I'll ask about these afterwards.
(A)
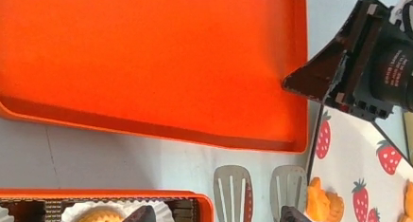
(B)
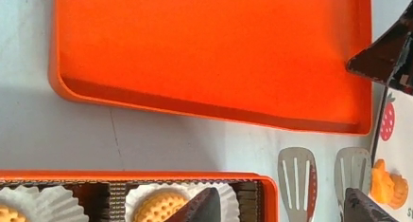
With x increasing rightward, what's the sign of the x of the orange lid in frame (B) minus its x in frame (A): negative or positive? Positive.
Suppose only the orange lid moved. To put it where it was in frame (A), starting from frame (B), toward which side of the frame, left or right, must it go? Left.
